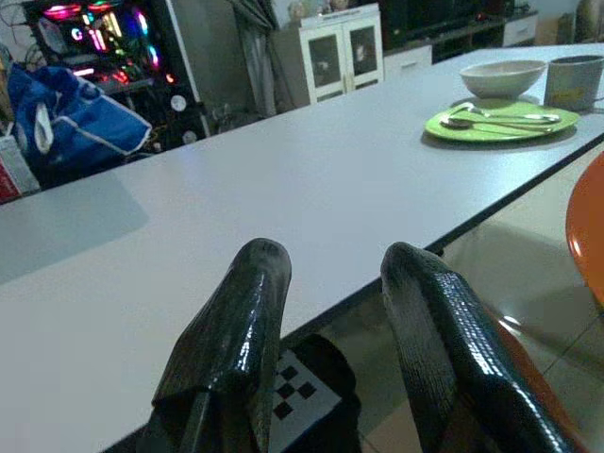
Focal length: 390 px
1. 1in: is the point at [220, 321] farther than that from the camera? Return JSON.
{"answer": true}
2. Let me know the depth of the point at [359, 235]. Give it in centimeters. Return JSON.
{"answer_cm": 40}
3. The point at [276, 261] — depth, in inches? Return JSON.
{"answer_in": 3}
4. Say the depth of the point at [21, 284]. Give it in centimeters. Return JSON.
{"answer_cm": 43}
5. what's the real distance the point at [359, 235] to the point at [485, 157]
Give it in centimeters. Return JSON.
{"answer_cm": 25}
